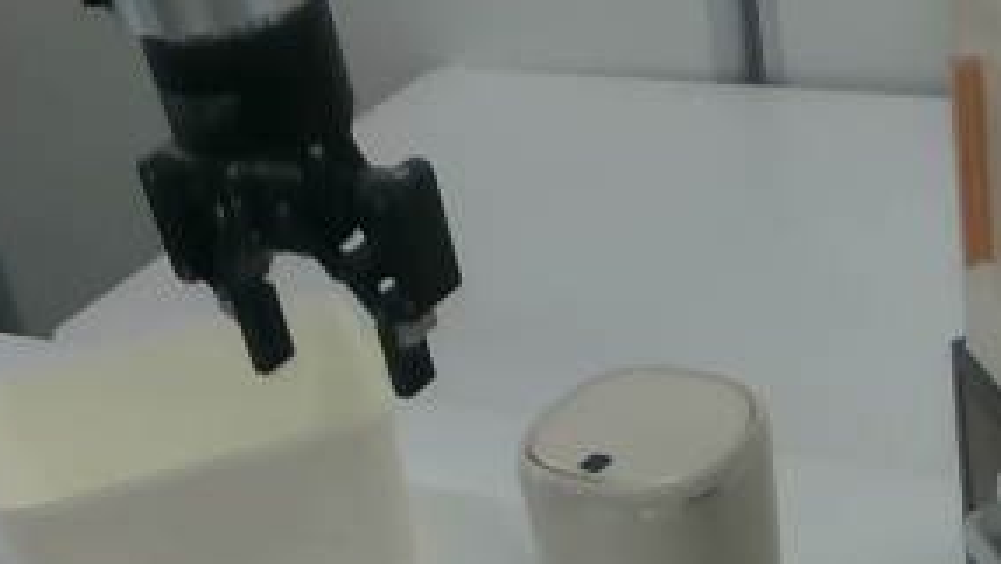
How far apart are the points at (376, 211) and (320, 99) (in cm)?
4.8
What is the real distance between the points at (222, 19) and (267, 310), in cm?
16.9
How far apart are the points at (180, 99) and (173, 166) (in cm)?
7.7
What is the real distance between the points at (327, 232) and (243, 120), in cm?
6.0
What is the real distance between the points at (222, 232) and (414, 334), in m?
0.092
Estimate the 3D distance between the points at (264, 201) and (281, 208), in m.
0.019
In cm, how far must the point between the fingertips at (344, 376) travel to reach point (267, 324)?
4.4
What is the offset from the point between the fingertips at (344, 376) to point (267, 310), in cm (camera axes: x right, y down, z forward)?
-3.5, -3.0, 0.7
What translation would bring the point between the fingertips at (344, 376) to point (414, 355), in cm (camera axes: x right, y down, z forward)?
3.6, -0.5, -4.1
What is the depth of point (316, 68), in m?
0.831
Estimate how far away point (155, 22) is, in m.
0.801
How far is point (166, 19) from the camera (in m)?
0.798
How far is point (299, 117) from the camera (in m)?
0.832
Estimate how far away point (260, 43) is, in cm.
81.3
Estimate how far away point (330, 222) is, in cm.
86.3
